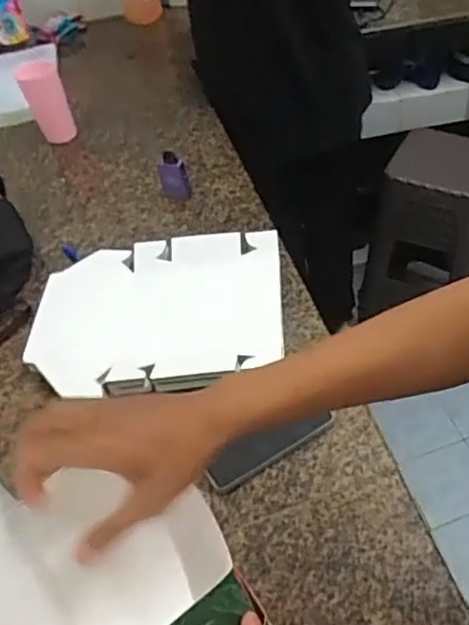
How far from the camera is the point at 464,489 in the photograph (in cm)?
153.0

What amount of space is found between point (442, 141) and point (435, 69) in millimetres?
218

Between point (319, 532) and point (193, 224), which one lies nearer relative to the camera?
point (319, 532)

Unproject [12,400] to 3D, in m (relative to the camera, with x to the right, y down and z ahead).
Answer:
(-0.292, 0.119, 0.901)

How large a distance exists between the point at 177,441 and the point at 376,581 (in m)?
0.324

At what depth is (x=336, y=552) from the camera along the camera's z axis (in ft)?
2.177

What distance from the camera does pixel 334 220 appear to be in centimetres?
206.5

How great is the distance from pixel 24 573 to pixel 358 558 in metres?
0.348

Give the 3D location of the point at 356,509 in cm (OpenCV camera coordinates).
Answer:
(13.9, 22.3, 69.2)

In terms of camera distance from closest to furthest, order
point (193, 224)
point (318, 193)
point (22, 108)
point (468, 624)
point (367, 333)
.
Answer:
point (367, 333) < point (468, 624) < point (193, 224) < point (22, 108) < point (318, 193)

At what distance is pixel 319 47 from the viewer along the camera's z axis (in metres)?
1.570

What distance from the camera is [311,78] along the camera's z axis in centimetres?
165.5

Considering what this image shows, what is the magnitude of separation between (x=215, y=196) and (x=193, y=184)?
7.5 cm

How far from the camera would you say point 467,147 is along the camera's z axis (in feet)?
5.198

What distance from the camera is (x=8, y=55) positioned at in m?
1.694

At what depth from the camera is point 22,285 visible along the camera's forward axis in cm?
104.8

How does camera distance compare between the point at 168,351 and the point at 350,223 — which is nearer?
the point at 168,351

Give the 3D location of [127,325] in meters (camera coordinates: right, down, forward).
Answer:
(-0.147, 0.020, 0.933)

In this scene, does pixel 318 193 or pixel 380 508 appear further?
pixel 318 193

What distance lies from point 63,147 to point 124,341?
2.023ft

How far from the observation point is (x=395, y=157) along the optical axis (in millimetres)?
1504

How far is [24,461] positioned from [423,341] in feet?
0.956

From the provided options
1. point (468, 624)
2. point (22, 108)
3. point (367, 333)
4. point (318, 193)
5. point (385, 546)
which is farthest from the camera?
point (318, 193)
